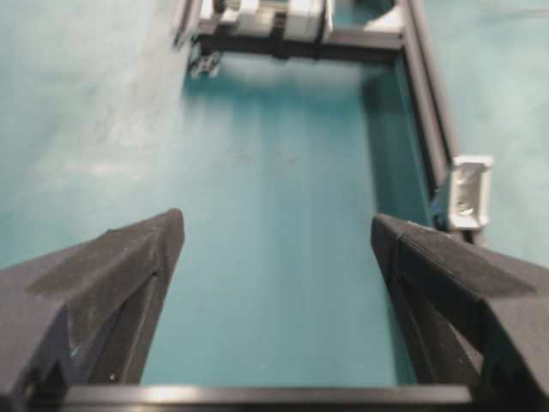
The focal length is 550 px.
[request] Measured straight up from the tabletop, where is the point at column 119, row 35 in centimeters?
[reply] 0.0 centimetres
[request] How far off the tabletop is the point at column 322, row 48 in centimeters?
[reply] 2.9 centimetres
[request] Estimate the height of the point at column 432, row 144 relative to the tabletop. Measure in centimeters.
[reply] 3.3 centimetres
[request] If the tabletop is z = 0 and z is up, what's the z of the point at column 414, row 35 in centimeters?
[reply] 3.8 centimetres
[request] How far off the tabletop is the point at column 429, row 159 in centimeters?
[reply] 3.1 centimetres
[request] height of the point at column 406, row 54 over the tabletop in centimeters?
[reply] 3.3 centimetres
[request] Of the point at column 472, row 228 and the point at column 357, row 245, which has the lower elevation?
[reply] The point at column 357, row 245
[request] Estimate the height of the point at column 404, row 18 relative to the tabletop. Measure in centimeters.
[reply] 3.7 centimetres
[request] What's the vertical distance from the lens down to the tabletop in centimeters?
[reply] 26.1 centimetres
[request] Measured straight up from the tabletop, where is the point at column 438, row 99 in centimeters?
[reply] 3.6 centimetres
